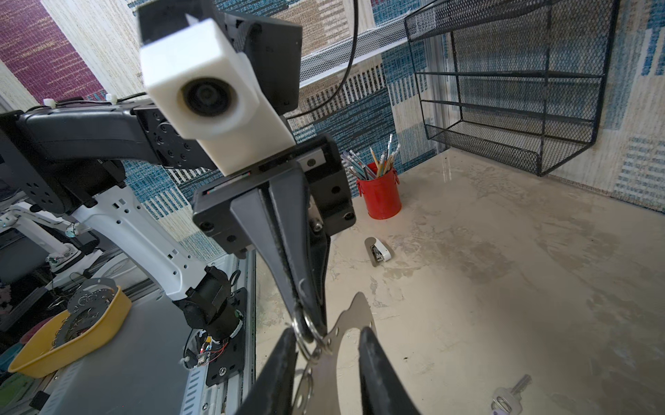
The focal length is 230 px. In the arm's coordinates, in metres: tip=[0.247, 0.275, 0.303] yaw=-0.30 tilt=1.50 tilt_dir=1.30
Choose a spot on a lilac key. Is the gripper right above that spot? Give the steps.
Lilac key: at (506, 396)
Where the gripper would land: below the image
Error right in the image ≈ 0.119 m
Error up in the image ≈ 0.076 m
Image right, in the arm's axes = (cos(yaw), sin(yaw)) = (cos(-0.30), sin(-0.30)) = (0.955, -0.296)
Image up, in the arm's axes = (-sin(yaw), cos(yaw)) = (0.296, 0.955)
Move = error right × image right + error up × image up = 0.119 × (0.955, -0.296) + 0.076 × (0.296, 0.955) = (0.136, 0.037) m
New position = tip + move = (0.247, 0.275) + (0.136, 0.037) = (0.383, 0.312) m
Length of the move = √(0.136² + 0.037²) = 0.141 m
Lined up (within 0.02 m)? 0.141 ≥ 0.02, so no
